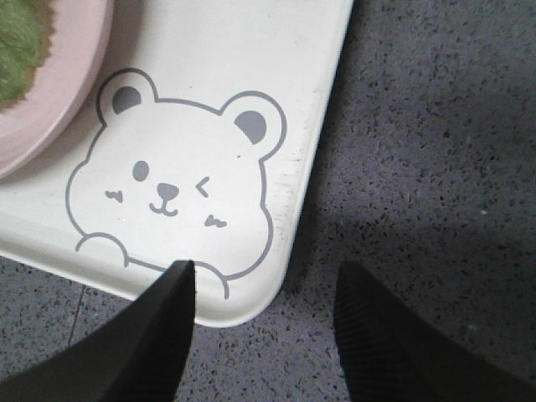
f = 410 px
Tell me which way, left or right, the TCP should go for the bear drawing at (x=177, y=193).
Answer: left
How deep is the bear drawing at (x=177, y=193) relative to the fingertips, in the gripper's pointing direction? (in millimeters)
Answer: 86
